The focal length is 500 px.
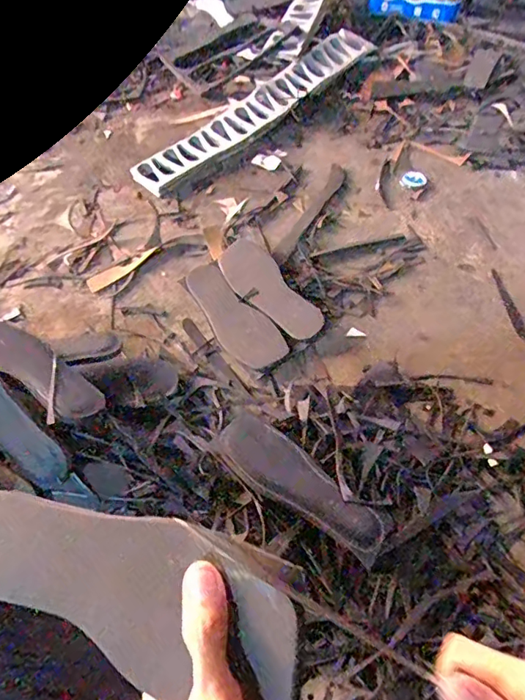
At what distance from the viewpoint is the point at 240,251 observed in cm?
88.4

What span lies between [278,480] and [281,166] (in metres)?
0.680

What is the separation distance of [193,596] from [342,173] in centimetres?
91.8

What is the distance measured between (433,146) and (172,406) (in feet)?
2.508

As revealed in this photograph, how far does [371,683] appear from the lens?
0.513 m

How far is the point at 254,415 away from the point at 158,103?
2.752 feet

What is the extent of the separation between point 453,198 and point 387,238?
0.573 feet

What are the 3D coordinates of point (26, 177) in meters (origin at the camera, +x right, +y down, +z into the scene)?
(-0.487, -0.357, 1.040)

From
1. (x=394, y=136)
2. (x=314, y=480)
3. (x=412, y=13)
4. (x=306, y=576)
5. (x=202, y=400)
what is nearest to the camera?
(x=306, y=576)

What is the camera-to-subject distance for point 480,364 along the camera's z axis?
2.557 feet

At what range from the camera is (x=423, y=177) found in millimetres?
988

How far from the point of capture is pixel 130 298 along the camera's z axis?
867mm

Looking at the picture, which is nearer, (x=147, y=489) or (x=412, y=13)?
(x=147, y=489)

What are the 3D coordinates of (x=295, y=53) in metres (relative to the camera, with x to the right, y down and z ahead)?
(0.075, -0.676, 1.150)

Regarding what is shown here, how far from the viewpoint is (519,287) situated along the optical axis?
861mm

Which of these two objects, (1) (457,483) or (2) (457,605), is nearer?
(2) (457,605)

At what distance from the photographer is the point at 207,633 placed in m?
0.252

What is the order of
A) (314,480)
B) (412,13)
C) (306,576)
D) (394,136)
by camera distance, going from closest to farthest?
(306,576) < (314,480) < (394,136) < (412,13)

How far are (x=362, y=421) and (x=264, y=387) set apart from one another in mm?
152

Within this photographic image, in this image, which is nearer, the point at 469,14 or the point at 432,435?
the point at 432,435

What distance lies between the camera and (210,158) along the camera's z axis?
1.064 meters

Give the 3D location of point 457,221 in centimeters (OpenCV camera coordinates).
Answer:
(36.0, -23.7, 92.8)

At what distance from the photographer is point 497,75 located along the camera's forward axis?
45.20 inches
